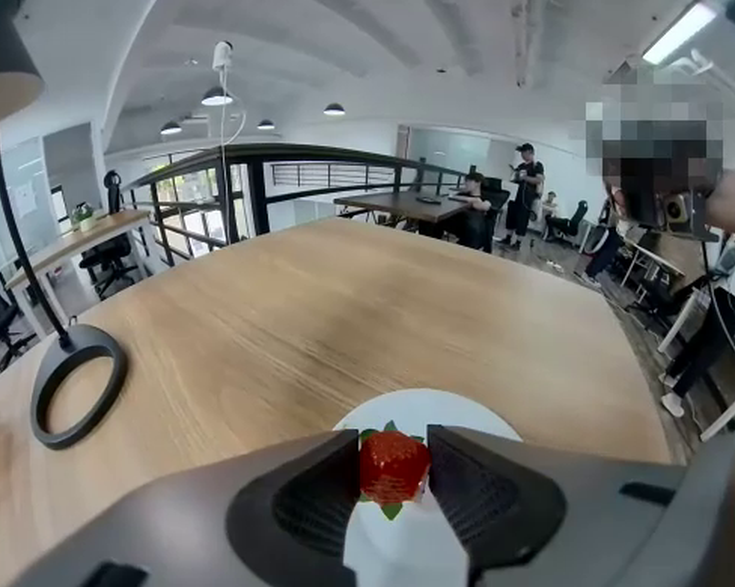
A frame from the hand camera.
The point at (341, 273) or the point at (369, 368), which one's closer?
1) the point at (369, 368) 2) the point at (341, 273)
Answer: 1
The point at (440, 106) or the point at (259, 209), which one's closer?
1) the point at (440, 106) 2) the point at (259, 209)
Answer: 2
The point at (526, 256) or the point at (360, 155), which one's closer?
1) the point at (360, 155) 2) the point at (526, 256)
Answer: 1
